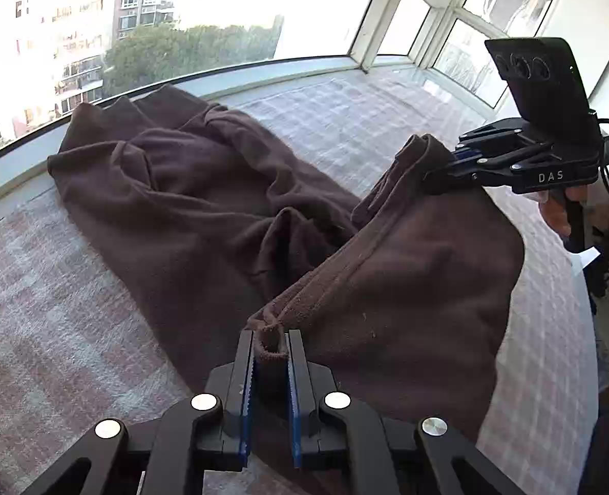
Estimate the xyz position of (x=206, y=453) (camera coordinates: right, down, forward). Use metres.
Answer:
(-0.021, 0.047, 0.058)

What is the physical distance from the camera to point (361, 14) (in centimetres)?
62.3

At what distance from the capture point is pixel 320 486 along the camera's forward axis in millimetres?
145

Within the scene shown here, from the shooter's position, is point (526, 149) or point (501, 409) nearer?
point (526, 149)

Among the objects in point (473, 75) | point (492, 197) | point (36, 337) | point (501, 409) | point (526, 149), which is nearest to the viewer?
point (36, 337)

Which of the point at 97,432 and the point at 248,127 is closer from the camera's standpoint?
the point at 97,432

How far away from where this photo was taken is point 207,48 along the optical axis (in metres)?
0.362

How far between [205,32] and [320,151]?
23.3 cm

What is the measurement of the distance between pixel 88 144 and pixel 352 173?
0.283 metres

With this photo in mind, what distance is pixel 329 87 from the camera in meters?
0.531

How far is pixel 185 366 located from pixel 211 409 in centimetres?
11.3

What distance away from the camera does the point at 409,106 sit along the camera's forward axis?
0.629 metres

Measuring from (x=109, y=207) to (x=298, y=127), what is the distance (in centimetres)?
26.3

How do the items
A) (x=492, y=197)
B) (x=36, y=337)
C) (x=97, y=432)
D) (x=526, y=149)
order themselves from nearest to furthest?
(x=97, y=432) → (x=36, y=337) → (x=526, y=149) → (x=492, y=197)

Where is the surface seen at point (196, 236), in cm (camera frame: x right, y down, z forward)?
(-7.2, -0.7, 20.3)

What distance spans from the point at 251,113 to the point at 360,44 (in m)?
0.527

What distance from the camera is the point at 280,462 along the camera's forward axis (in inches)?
5.78

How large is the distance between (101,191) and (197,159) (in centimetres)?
9.2

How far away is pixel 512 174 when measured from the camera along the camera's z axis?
0.169 meters

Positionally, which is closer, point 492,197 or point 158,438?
point 158,438

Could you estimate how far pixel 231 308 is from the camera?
0.190 meters

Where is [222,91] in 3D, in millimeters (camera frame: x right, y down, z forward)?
(-106, -213, 380)

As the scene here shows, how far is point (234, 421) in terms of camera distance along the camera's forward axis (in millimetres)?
67
